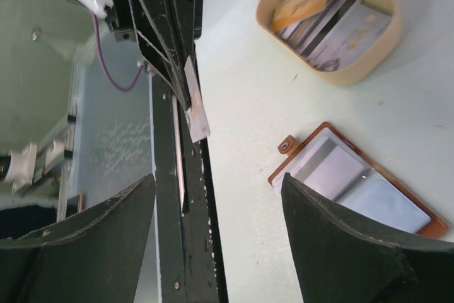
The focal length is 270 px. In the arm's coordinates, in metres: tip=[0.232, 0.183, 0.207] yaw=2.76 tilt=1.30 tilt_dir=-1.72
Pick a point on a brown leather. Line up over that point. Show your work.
Brown leather: at (436, 228)
Where the gripper would land: (333, 211)
Gap right in the image: about 0.086 m
Gap up in the image: about -0.021 m
Image right, in the arm's axes = (cos(yaw), sin(yaw)) = (cos(2.76), sin(2.76)) = (-0.928, 0.372)
Image up, in the arm's axes = (-sin(yaw), cos(yaw)) = (-0.372, -0.928)
Move = gap right * image right + gap up * image up = 0.086 * (-0.928, 0.372) + (-0.021) * (-0.372, -0.928) = (-0.072, 0.051) m
Target = tip + move = (0.232, 0.183) + (-0.072, 0.051) = (0.160, 0.234) m
Distance to move = sqrt((-0.072)^2 + 0.051^2) = 0.088 m
Lined up to begin with (within 0.02 m)? 0.088 >= 0.02, so no
